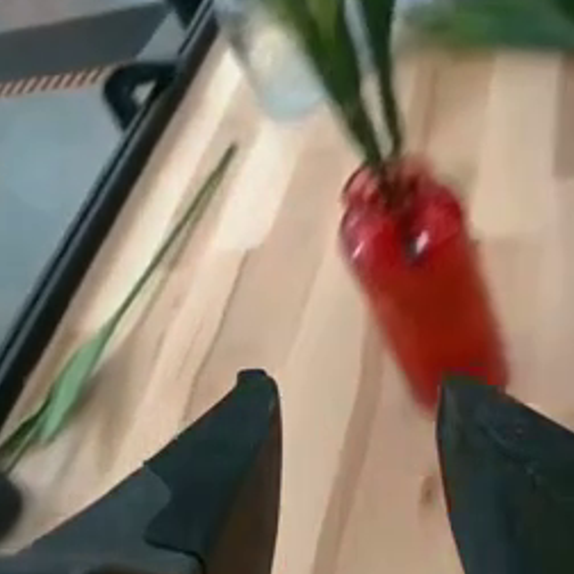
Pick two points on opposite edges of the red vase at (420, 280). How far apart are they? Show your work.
Actual size ≈ 4.5 cm
Edge pixels: (369, 299), (476, 261)
Size in pixels = √((476 - 369)² + (299 - 261)²) = 114 px
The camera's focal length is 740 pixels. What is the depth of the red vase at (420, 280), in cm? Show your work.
Distance from the camera = focal length × actual size / size in pixels = 740 × 4.5 / 114 = 29.2 cm
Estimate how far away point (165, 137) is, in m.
0.611
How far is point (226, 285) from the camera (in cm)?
47.1
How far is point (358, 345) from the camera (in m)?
0.402
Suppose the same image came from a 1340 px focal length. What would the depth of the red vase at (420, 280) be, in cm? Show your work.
Distance from the camera = focal length × actual size / size in pixels = 1340 × 4.5 / 114 = 52.9 cm
